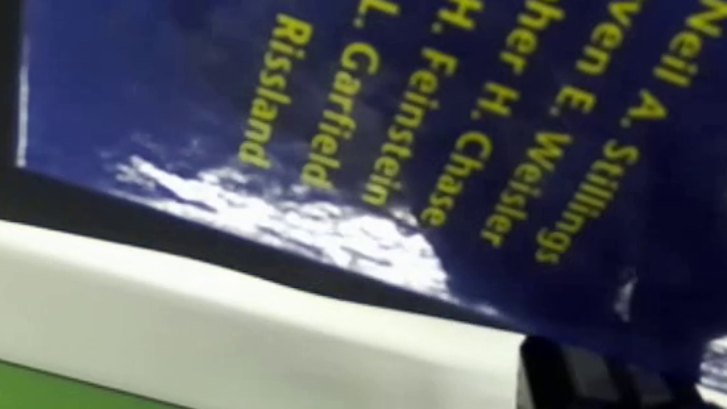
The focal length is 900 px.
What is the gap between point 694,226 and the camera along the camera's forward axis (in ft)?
0.388

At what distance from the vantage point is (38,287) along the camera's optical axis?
0.202 m

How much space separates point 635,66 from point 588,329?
4.5cm

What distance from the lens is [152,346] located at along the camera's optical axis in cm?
21.0

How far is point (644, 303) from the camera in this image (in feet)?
0.423

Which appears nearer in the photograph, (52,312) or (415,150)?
(415,150)

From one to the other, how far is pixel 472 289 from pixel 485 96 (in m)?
0.033

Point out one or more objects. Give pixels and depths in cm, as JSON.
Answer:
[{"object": "blue book", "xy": [376, 65], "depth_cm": 11.1}]

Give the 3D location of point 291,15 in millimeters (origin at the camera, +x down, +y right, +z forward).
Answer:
(-22, -8, 108)

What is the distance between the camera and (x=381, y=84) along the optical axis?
112 millimetres

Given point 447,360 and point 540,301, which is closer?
point 540,301

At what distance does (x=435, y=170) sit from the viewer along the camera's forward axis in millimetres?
119

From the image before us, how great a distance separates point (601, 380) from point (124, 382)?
13.0cm

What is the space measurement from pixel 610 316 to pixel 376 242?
3.7 centimetres

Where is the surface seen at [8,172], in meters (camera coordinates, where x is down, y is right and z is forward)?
(-0.006, -0.068, 0.179)

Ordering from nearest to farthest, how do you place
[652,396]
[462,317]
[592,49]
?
[592,49] < [652,396] < [462,317]

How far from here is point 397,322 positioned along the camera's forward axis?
194 millimetres

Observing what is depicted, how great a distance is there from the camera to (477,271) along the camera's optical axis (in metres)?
0.130
